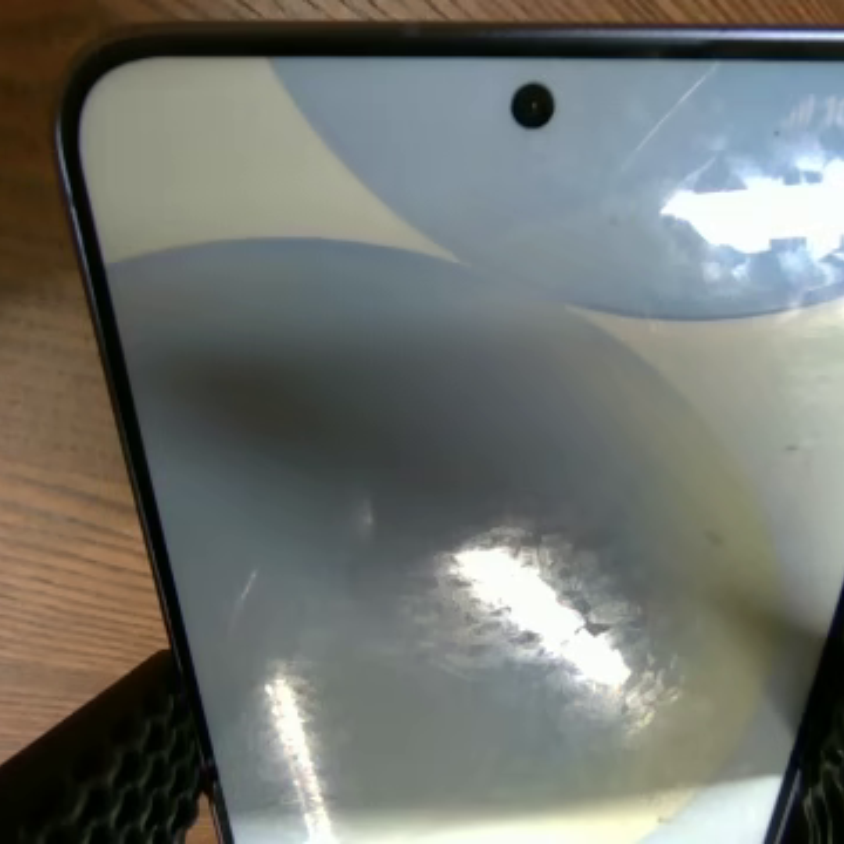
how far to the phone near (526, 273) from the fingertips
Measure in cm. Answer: 5.5 centimeters
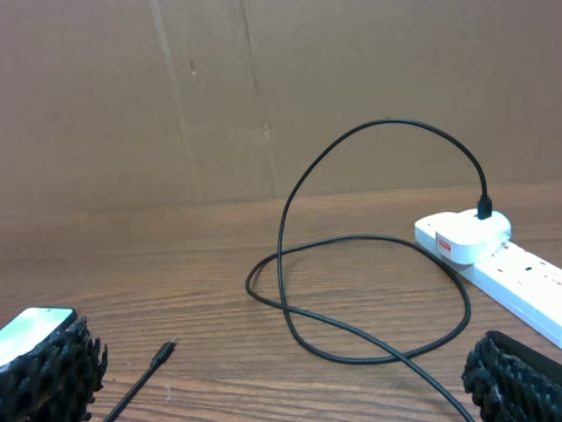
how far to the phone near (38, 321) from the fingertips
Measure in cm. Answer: 44.8 centimeters
